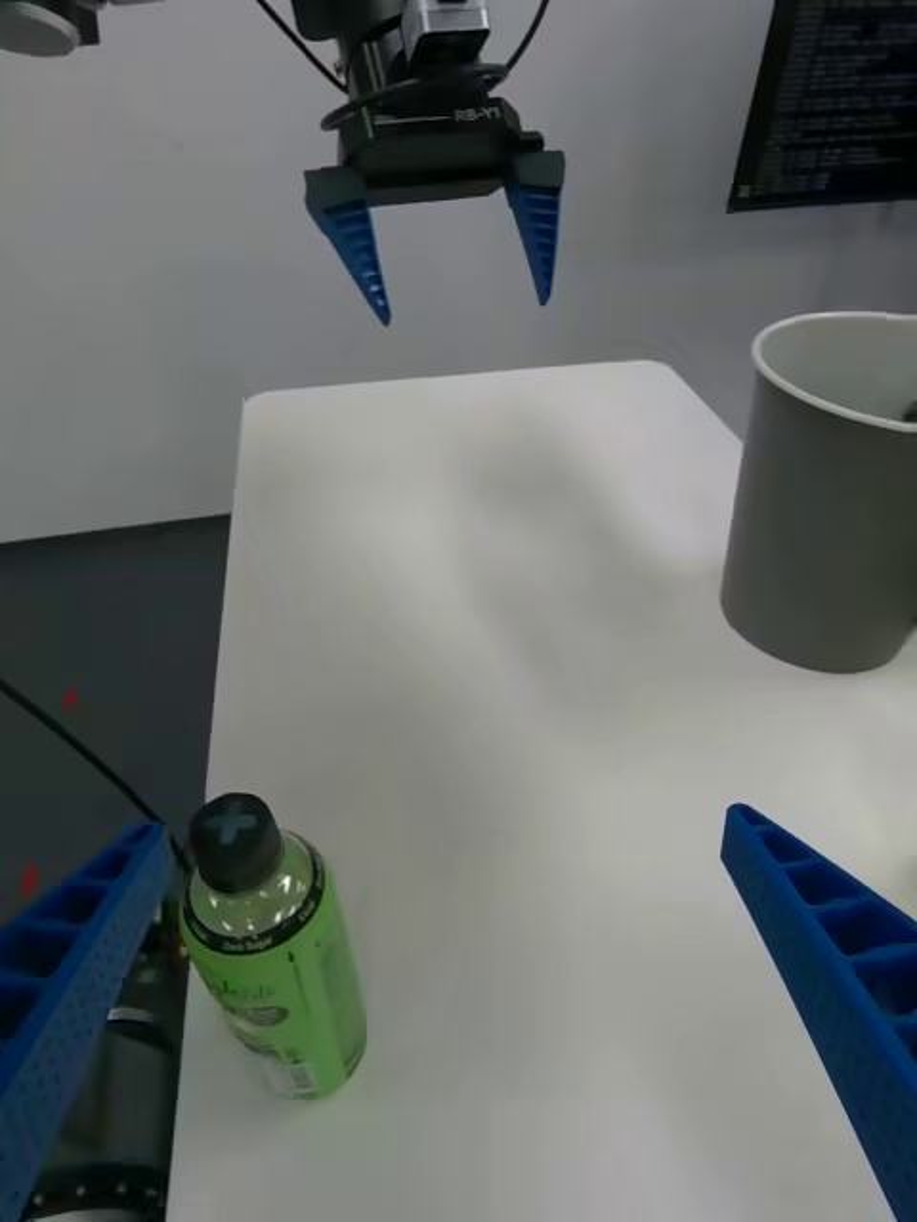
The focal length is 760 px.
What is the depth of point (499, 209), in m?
1.691
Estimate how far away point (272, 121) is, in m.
1.494
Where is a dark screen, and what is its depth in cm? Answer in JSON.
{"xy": [843, 94], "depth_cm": 135.9}
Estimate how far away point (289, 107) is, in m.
1.485
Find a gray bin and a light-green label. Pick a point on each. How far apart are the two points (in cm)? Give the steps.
Gray bin: at (822, 497), depth ≈ 51.2 cm
Light-green label: at (277, 965), depth ≈ 28.3 cm
Gap across the image ≈ 38.5 cm
Depth gap = 51.2 - 28.3 = 22.9 cm
Total distance = √(gap across the image² + depth gap²) = √(38.5² + 22.9²) = 44.8 cm
